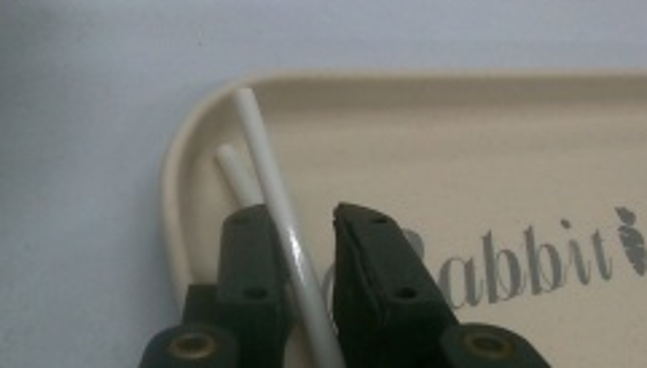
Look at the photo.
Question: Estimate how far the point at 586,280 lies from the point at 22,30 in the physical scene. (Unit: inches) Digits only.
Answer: 5.8

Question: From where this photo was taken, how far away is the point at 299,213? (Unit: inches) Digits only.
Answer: 4.6

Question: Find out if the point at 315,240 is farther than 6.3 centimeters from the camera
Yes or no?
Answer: yes

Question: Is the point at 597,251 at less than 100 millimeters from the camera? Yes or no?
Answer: no

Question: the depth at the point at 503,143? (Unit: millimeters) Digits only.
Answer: 165

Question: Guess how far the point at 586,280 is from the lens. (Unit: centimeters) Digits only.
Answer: 15.2

